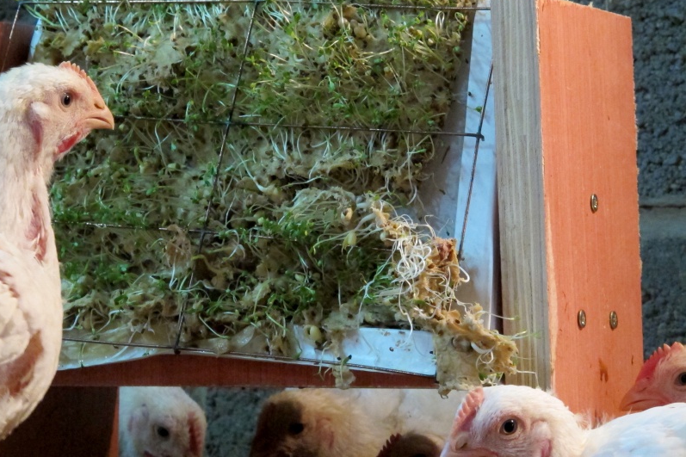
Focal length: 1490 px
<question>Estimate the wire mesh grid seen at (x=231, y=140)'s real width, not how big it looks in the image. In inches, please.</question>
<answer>13.6 inches</answer>
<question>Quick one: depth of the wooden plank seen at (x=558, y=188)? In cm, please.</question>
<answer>110.6 centimetres</answer>
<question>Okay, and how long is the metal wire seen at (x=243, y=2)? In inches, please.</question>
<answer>15.1 inches</answer>
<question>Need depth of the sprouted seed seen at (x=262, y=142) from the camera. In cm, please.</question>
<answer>119.3 centimetres</answer>
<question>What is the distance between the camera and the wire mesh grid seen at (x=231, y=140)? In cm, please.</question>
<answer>120.2 centimetres</answer>
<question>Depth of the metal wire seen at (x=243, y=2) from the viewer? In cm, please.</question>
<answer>120.7 centimetres</answer>
